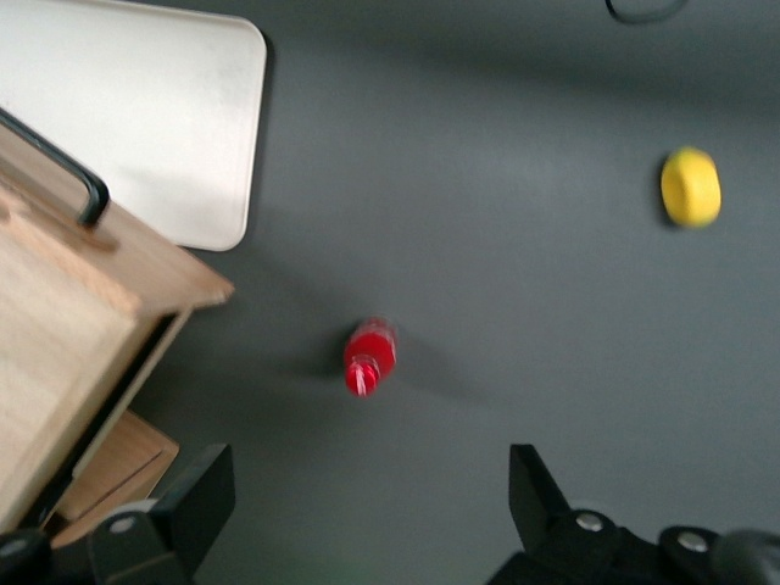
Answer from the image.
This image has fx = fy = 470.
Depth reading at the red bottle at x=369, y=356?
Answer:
44.3 cm
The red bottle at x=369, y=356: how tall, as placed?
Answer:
18.7 cm
